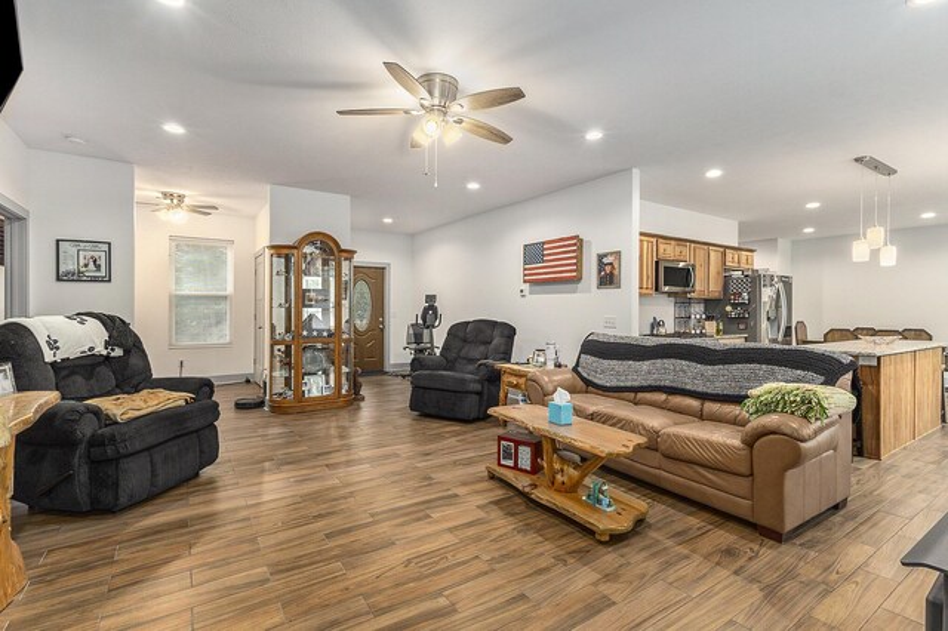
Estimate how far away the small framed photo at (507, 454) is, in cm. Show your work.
Edges: (506, 437), (506, 467)
Real span: about 21.7 cm
Apparent span = 467 - 437 = 30 px
Focal length: about 440 px
Distance = focal length * real span / apparent span = 440 * 21.7 / 30 = 318.3 cm
